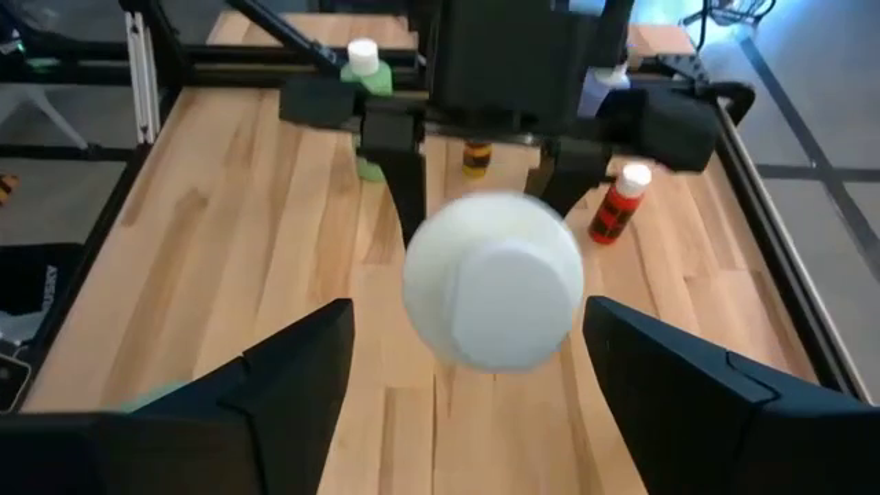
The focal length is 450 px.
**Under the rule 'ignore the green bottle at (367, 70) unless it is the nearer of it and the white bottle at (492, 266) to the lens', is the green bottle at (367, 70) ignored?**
yes

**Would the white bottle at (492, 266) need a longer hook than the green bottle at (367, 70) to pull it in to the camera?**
no

